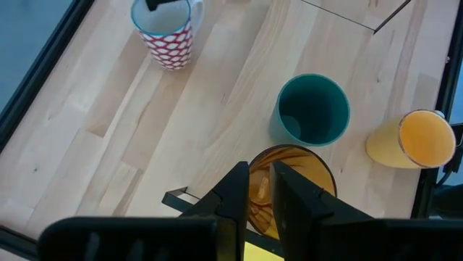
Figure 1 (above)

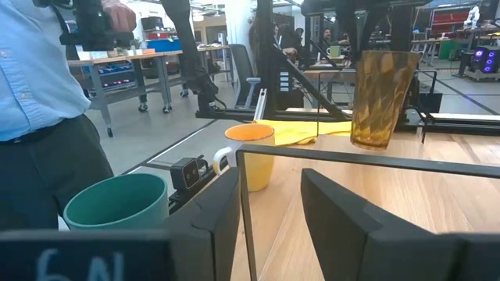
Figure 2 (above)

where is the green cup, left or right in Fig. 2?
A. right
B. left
B. left

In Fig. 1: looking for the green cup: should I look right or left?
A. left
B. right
B. right

